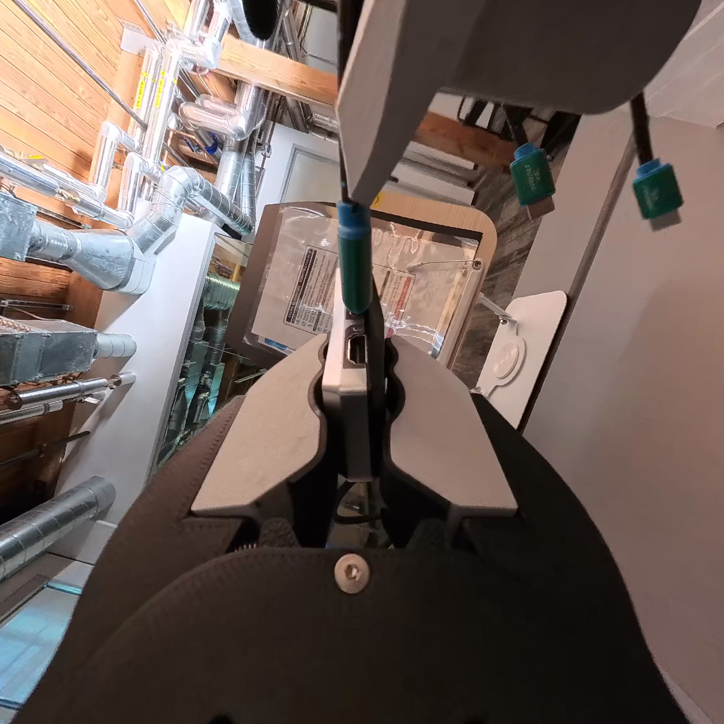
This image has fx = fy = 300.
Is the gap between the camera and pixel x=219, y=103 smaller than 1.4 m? Nope
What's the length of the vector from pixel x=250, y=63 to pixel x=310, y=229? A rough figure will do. 3.1 m
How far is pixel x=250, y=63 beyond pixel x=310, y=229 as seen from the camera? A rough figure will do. Estimated 2.0 m.
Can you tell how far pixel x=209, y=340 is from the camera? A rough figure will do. The depth is 4.2 m.
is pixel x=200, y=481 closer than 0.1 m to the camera Yep
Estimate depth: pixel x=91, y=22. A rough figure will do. Somewhere near 2.2 m.
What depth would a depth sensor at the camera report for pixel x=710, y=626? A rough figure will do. Roughly 0.2 m.
